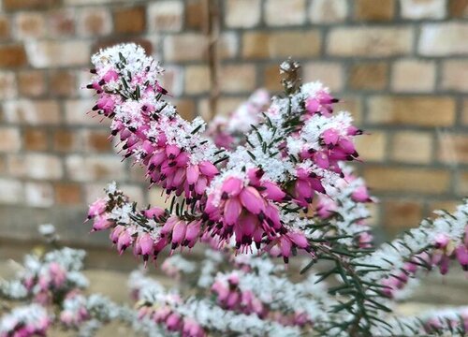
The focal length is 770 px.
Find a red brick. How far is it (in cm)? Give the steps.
Position in the image: (407, 180)
Edge pixels: (364, 177), (449, 182)
Size in pixels = sqrt((449 - 364)^2 + (182 - 177)^2) = 85 px
True size ≈ 21.6 cm
Distance = focal length * true size / size in pixels = 770 * 21.6 / 85 = 195.7 cm
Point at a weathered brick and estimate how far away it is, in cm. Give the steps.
Position in the image: (412, 110)
Edge pixels: (369, 109), (455, 111)
Size in pixels = sqrt((455 - 369)^2 + (111 - 109)^2) = 86 px
True size ≈ 21.4 cm
Distance = focal length * true size / size in pixels = 770 * 21.4 / 86 = 191.6 cm
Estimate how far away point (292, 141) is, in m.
1.068
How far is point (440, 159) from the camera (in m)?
1.927
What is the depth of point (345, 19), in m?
1.908
